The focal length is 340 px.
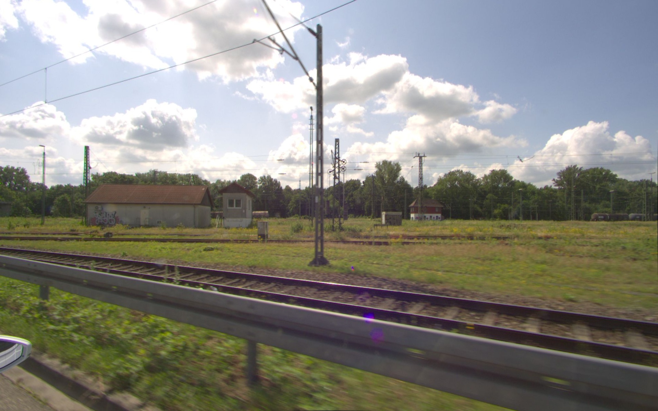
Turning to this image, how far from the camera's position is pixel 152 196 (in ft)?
168

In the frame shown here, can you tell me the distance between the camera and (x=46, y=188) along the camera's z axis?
55238mm

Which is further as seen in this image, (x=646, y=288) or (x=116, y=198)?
(x=116, y=198)

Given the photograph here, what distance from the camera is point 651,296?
23.6ft

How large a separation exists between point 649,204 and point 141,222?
302 feet

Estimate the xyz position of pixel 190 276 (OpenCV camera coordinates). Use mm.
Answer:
(-4111, 1833, 9913)

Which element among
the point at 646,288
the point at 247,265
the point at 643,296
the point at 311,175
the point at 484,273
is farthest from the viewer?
the point at 311,175

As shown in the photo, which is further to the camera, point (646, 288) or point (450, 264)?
point (450, 264)

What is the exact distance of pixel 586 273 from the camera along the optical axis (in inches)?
369

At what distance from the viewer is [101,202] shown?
48.5 metres

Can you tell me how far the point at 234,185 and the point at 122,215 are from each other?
17902 millimetres

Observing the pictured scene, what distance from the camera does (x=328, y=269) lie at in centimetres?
1007

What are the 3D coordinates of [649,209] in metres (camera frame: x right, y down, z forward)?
(62.84, -0.45, 66.04)

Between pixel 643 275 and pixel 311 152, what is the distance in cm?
2876

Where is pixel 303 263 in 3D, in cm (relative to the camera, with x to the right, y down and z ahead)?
(-88, 168, 1139)

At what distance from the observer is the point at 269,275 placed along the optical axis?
971 cm

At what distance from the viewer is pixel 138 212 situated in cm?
4966

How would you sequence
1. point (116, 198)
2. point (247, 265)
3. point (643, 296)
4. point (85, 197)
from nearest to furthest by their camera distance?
point (643, 296) → point (247, 265) → point (116, 198) → point (85, 197)

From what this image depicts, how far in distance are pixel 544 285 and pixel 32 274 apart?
33.0 ft

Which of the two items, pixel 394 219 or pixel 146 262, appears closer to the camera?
pixel 146 262

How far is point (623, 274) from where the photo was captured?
938 centimetres

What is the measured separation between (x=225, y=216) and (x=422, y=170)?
3522 centimetres

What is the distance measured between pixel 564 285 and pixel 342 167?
26.0 meters
